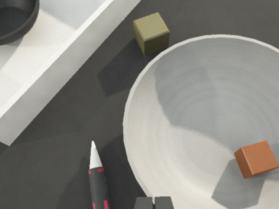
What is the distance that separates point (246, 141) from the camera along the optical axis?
0.754 feet

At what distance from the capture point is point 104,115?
0.819 ft

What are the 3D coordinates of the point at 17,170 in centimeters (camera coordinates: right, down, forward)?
(-10.2, 5.6, 23.3)

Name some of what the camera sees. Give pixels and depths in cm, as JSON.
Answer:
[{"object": "bowl", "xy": [224, 115], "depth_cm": 24.0}, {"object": "marker", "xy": [99, 195], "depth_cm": 21.0}, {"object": "tray", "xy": [50, 31], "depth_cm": 28.6}, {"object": "block", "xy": [256, 159], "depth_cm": 20.0}]

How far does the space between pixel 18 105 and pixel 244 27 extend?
234 mm

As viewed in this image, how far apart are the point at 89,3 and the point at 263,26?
19.2cm

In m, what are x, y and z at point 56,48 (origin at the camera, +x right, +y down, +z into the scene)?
(-0.084, -0.057, 0.277)

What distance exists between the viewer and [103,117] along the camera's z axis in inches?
9.79

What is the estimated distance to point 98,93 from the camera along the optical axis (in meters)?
0.26

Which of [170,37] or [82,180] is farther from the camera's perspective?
[170,37]

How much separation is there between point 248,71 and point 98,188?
164 mm

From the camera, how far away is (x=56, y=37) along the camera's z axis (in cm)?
28.2

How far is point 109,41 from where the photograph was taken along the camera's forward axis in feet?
0.92

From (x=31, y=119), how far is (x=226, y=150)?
0.17 meters

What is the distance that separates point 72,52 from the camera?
0.807 feet

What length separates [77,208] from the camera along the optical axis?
21.9 cm
